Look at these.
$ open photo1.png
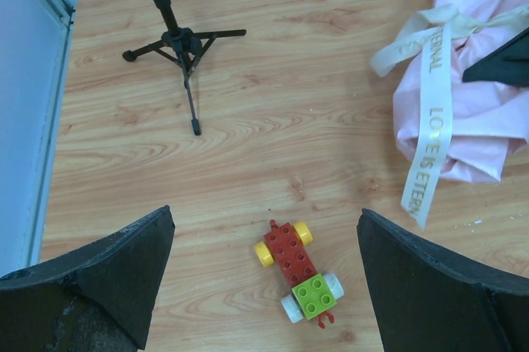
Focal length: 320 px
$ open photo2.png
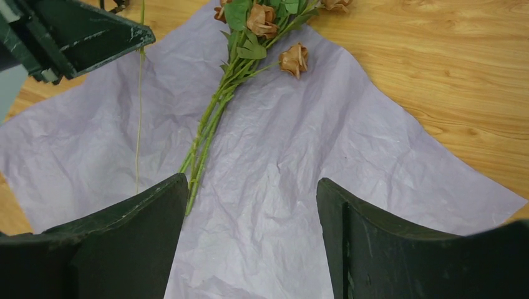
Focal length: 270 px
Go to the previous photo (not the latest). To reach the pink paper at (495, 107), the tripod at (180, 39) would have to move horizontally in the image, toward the right.
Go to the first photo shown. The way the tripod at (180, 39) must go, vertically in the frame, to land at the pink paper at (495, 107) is down.
